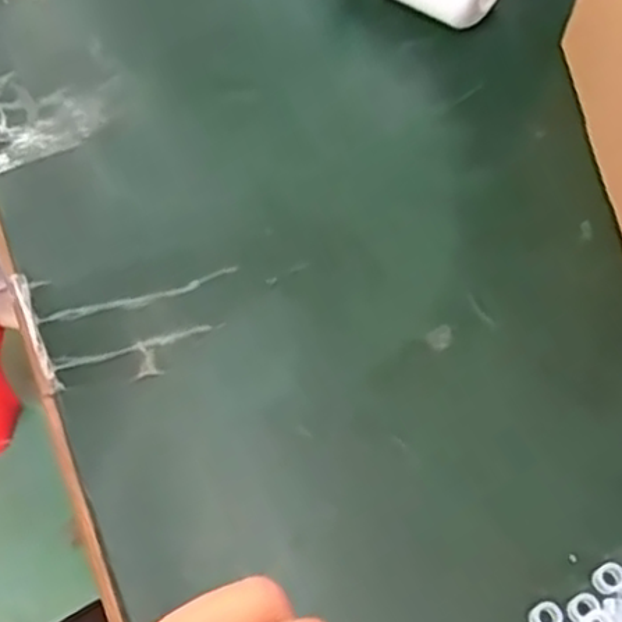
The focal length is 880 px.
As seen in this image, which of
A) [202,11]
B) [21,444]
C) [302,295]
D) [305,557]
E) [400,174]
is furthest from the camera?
[21,444]

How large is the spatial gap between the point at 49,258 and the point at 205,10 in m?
0.14

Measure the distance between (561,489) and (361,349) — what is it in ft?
0.26

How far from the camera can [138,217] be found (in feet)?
1.04

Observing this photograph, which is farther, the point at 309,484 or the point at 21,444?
the point at 21,444

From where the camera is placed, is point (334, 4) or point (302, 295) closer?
point (302, 295)

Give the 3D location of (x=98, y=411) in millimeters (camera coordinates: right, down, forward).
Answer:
(-68, 32, 276)

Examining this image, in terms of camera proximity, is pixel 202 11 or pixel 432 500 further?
pixel 202 11

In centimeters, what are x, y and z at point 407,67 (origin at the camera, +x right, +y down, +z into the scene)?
(3.9, -9.9, 37.8)

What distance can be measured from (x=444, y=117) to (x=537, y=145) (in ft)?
0.12

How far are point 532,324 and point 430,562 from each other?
0.309 feet

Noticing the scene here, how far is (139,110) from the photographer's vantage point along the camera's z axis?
34.5 centimetres

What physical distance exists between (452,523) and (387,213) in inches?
4.81

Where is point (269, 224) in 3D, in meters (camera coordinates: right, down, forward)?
(-0.015, -0.031, 0.325)

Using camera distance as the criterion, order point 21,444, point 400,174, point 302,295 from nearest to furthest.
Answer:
point 302,295, point 400,174, point 21,444

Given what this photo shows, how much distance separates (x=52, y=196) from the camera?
0.32 m

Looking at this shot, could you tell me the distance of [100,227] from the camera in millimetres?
315

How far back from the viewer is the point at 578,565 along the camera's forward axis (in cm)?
26.3

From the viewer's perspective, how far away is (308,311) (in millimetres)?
308

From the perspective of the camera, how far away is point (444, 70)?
375mm

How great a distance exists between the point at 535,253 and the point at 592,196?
3.5cm

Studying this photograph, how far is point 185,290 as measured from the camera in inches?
12.03

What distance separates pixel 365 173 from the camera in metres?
0.35
